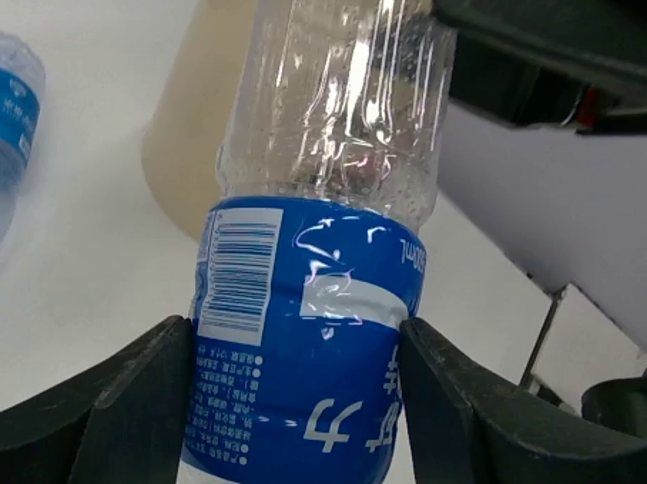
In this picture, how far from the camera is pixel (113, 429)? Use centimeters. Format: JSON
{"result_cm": 8.8}

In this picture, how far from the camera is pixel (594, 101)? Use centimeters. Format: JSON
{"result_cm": 21.4}

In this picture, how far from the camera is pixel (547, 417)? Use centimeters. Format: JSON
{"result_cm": 8.0}

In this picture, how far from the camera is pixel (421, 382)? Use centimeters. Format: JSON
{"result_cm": 11.4}

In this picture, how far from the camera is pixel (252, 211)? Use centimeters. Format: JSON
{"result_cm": 12.5}

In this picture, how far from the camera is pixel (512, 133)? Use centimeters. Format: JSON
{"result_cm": 67.9}

